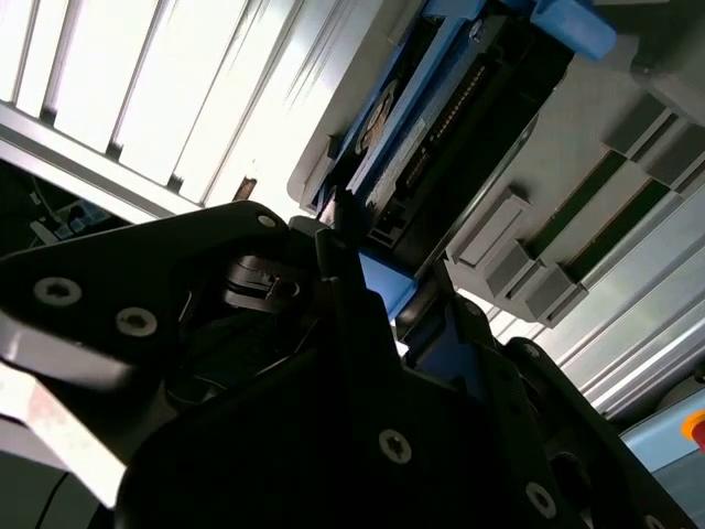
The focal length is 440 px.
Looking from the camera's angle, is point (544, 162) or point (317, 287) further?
point (544, 162)

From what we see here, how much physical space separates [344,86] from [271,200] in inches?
3.33

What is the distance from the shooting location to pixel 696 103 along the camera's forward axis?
11.2cm

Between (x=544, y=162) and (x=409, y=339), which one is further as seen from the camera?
(x=544, y=162)

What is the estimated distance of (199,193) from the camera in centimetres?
28.0

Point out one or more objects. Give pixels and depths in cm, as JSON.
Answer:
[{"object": "disk", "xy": [441, 122], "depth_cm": 11.8}]

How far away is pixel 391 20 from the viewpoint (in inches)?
8.88

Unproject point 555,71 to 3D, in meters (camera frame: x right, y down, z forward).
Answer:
(0.052, -0.048, 0.109)

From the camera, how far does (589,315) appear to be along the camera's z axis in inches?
12.86

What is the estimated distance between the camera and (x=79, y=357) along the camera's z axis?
63 millimetres

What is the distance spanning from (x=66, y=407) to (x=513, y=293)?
0.262 m

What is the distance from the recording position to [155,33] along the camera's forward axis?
0.232 meters

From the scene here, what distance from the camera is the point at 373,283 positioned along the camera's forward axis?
12.9 centimetres

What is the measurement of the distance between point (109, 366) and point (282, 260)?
5.5 cm

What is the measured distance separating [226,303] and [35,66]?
0.759ft

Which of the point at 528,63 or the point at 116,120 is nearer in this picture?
the point at 528,63

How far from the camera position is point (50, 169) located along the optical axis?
269 mm

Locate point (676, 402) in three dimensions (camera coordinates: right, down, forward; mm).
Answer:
(251, 108, 332)
